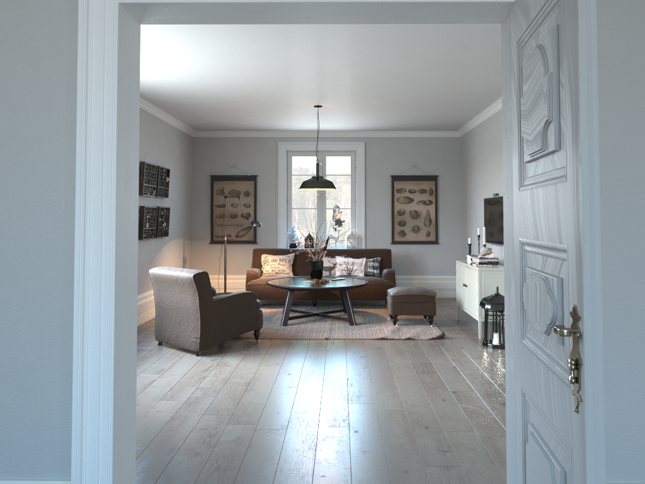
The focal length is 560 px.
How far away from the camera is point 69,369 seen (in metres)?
2.04

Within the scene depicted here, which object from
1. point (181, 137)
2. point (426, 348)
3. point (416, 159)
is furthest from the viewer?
point (416, 159)

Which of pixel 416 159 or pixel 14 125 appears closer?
pixel 14 125

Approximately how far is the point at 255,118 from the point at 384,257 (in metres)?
2.84

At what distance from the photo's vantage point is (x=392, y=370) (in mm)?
4788

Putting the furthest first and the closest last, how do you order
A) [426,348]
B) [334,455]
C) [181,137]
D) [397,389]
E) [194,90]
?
[181,137], [194,90], [426,348], [397,389], [334,455]

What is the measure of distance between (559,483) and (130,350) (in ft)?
5.12

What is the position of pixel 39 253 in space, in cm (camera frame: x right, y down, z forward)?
(-103, 6, 204)

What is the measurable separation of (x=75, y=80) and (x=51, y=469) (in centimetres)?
142

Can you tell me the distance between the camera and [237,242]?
9238 mm

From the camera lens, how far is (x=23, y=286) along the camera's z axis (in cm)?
204

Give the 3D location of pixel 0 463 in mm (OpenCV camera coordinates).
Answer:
(-1179, 824, 2045)

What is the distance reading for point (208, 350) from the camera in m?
5.53

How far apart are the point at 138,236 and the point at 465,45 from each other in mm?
4401

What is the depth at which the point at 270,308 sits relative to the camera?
8.01 metres

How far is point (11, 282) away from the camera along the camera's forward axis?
6.69 feet

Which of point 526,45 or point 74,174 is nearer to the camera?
point 526,45

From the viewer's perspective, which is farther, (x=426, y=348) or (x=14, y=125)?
(x=426, y=348)

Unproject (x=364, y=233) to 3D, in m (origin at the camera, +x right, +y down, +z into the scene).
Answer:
(0.69, -0.08, 9.17)

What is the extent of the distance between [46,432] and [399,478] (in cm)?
168

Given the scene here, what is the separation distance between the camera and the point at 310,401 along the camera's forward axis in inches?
158

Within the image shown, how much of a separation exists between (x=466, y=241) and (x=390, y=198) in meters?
1.40

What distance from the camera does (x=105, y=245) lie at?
79.3 inches
